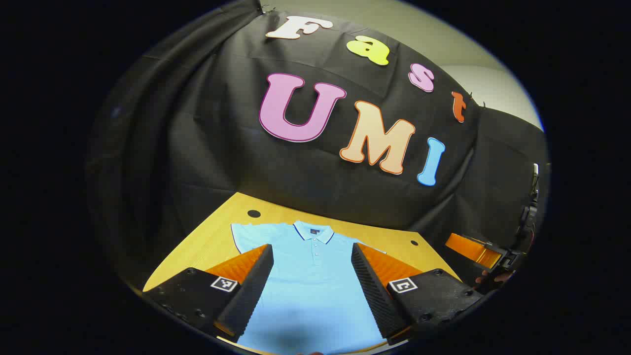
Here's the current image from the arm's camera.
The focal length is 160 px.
How far from pixel (402, 266) is the yellow table at (212, 241)? Answer in inches. Format: JSON
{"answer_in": 17.7}
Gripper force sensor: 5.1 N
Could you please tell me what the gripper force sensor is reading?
5.1 N
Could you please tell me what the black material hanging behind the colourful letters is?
It is a black cloth backdrop.
Could you estimate how far the yellow table at (212, 241) is from the camera? Answer in inches. Format: JSON
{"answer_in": 13.4}
What's the depth of pixel (343, 183) in this frame? Answer in inches. Format: JSON
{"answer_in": 25.9}
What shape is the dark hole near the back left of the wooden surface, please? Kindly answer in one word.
Round
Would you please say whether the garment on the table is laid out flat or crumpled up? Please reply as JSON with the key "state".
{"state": "laid out flat"}
Of the two, pixel (348, 196) and pixel (402, 266), which one is farther back? Format: JSON
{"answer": "pixel (348, 196)"}
